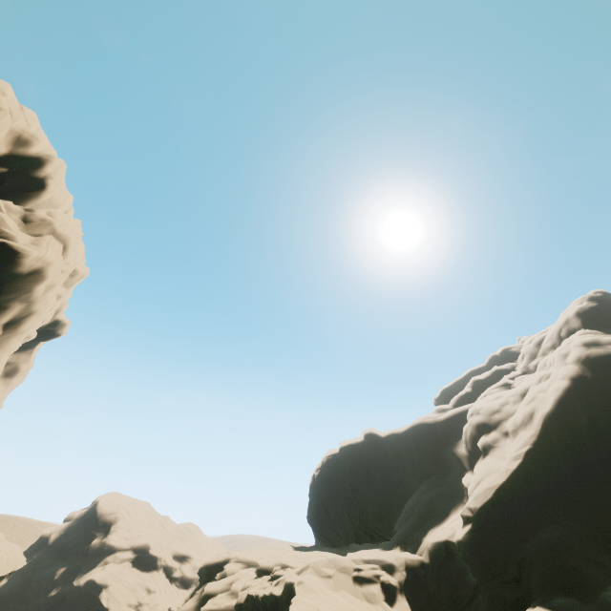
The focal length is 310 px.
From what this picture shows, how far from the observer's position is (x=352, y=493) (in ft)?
125

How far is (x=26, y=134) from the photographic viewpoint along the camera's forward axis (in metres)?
23.2

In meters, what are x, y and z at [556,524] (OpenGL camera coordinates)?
(13.64, -11.92, -16.62)

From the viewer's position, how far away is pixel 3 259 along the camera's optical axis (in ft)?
66.5

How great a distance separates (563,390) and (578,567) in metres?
10.9

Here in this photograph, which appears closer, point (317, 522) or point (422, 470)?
point (422, 470)

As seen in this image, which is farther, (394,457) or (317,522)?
(317,522)

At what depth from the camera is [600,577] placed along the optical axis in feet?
46.4

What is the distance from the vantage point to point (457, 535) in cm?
1928

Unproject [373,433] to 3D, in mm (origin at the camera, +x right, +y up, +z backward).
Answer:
(8707, -16379, -38969)

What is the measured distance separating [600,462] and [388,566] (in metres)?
14.7

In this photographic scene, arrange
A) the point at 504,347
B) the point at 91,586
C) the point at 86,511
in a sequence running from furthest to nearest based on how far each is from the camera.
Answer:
1. the point at 86,511
2. the point at 91,586
3. the point at 504,347

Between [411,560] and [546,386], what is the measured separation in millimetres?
16421

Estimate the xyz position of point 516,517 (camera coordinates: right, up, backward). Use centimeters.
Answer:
(1235, -1241, -1784)

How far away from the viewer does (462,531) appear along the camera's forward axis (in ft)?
61.9

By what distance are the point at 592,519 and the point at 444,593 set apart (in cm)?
936

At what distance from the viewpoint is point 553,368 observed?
26250 mm

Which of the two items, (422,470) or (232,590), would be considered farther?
(422,470)

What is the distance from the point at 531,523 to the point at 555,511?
1530mm

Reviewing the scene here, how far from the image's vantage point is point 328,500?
3959 cm

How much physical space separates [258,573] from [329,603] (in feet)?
32.6

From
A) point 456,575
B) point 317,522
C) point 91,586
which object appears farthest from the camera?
point 91,586

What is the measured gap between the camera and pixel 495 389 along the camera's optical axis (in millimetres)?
34031
